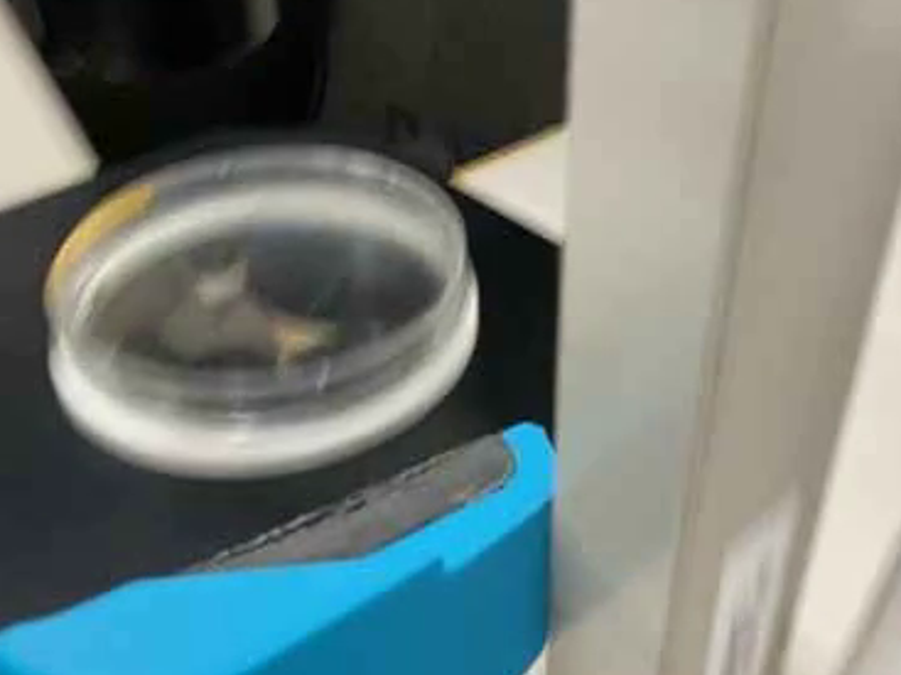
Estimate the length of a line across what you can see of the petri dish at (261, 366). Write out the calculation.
Real size ≈ 9.0 cm
Edges: (52, 328), (475, 295)
Size in the image = √((475 − 52)² + (328 − 295)²) = 424 px
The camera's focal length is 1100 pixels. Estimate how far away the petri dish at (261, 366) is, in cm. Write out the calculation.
Depth = focal length × real size / size in the image = 1100 × 9.0 / 424 = 23.3 cm
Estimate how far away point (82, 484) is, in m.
0.213
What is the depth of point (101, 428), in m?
0.220
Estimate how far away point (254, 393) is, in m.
0.220
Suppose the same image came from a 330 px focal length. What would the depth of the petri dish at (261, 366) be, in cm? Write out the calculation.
Depth = focal length × real size / size in the image = 330 × 9.0 / 424 = 7.0 cm
